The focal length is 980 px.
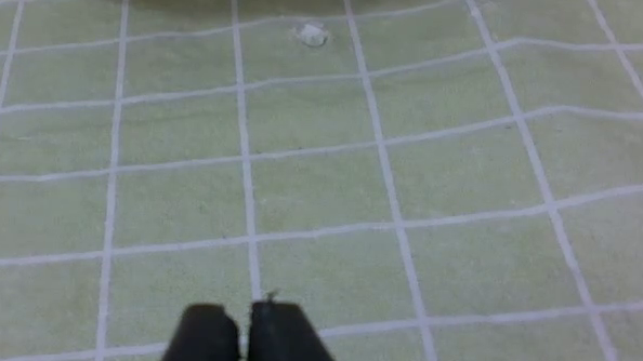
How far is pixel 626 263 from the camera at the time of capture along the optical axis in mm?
310

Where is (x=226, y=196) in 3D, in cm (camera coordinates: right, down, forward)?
(-3.2, 0.5, 33.2)

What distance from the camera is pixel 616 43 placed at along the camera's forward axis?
388 millimetres

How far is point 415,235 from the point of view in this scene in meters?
0.319

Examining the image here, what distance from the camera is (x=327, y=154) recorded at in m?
0.347

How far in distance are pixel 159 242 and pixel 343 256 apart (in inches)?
2.36

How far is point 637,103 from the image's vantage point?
364 millimetres

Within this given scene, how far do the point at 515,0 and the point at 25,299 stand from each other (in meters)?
0.232

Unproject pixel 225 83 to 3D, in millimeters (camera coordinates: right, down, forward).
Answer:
(-37, -38, 377)

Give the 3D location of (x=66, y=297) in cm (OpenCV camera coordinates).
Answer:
(-7.9, 3.7, 30.0)

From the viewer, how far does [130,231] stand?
0.321 metres

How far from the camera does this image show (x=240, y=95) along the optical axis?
37.1cm

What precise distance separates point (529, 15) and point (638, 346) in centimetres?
16.0

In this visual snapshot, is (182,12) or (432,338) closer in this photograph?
(432,338)

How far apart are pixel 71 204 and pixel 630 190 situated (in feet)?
0.608

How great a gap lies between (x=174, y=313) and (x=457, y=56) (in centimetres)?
15.9

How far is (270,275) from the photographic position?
0.307m

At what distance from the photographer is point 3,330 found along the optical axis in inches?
11.45

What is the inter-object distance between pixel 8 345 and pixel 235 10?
7.23 inches
